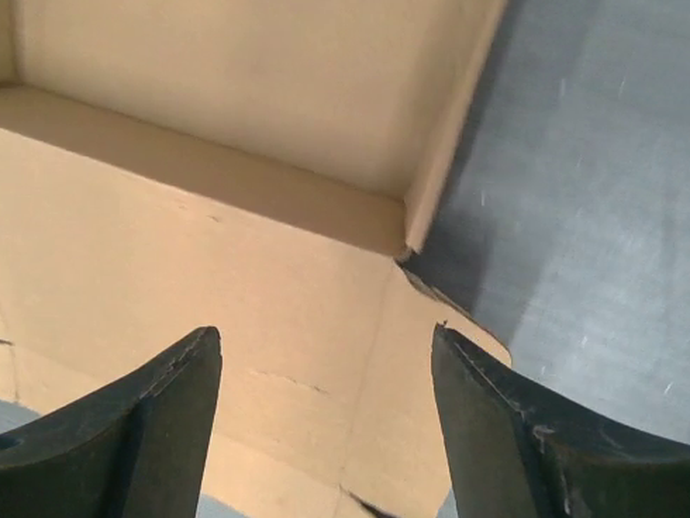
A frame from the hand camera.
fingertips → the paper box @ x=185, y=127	19.5cm
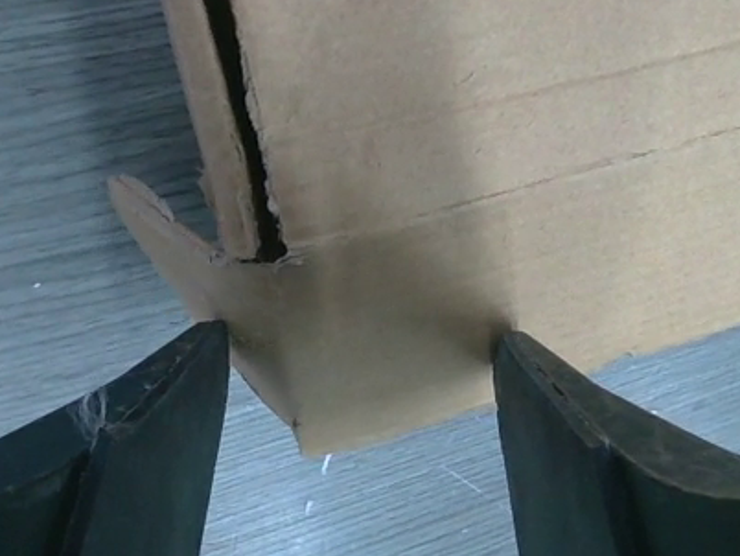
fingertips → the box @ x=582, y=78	6.6cm
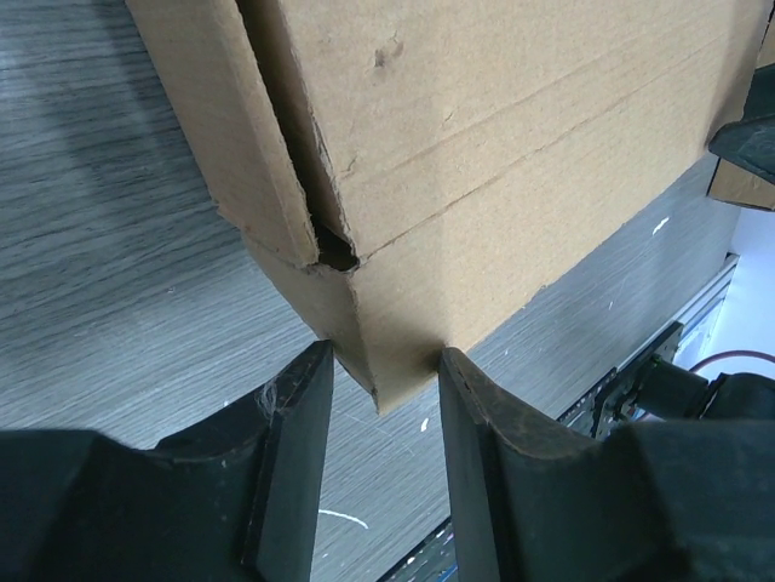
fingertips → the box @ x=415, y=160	6.4cm
